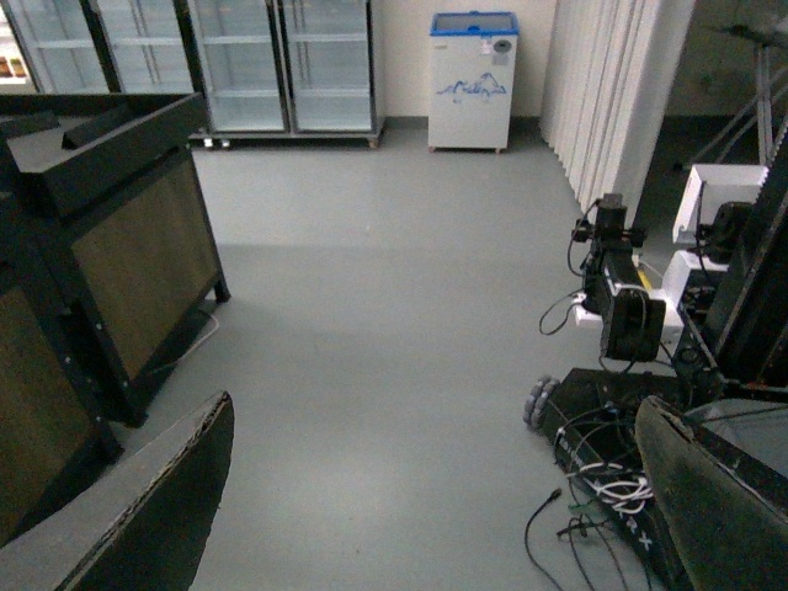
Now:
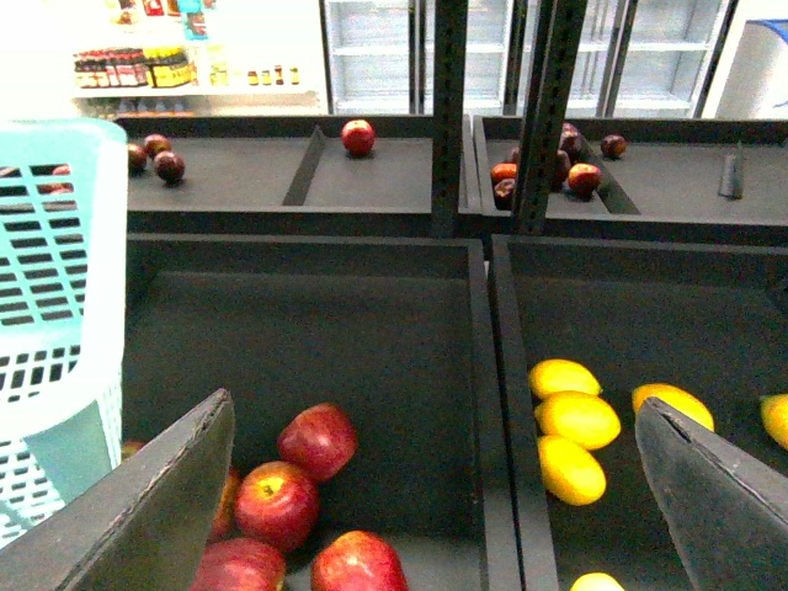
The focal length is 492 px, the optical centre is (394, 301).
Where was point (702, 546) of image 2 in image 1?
on the gripper
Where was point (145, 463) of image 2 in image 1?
on the gripper
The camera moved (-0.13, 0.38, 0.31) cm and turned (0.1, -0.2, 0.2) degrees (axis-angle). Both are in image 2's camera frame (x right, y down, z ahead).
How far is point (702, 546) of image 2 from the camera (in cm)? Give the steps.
In image 1: it moves with the camera, so can't triangulate
Estimated depth ≈ 8.2 cm
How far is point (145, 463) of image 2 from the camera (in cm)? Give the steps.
In image 1: it moves with the camera, so can't triangulate
Estimated depth ≈ 7.5 cm
